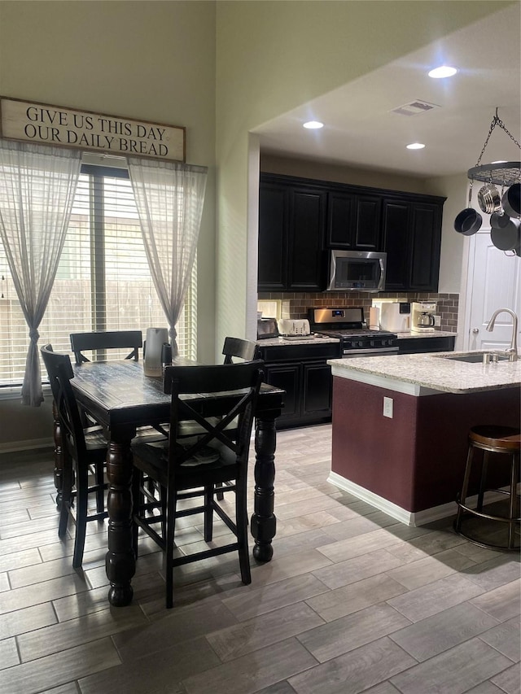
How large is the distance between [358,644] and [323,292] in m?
4.03

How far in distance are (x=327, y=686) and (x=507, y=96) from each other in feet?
11.2

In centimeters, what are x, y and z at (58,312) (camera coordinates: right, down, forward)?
(-169, -29, 438)

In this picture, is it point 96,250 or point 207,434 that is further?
point 96,250

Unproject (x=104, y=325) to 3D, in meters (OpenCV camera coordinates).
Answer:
(-1.36, -0.19, 4.60)

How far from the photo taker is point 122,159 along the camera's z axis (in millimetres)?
4453

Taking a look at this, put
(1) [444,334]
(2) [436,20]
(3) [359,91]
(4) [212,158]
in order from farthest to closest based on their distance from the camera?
(1) [444,334], (4) [212,158], (3) [359,91], (2) [436,20]

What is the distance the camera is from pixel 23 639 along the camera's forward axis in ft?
6.79

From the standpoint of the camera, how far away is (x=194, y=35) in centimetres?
468

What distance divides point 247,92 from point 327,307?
7.71 feet

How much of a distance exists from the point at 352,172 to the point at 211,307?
7.27ft

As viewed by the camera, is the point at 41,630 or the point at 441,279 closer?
the point at 41,630

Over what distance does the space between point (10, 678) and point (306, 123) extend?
3.80m

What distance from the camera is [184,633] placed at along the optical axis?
212 centimetres

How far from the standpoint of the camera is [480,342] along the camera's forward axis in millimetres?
6145

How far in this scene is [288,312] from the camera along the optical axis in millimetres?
5570

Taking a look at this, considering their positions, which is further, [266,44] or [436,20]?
[266,44]

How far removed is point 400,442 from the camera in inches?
124

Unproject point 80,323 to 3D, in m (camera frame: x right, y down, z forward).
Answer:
(-1.54, -0.20, 4.48)

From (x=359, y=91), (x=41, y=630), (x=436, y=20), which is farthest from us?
(x=359, y=91)

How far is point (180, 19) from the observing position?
15.1ft

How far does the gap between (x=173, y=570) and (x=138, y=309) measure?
8.71ft

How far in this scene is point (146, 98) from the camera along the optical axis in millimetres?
4535
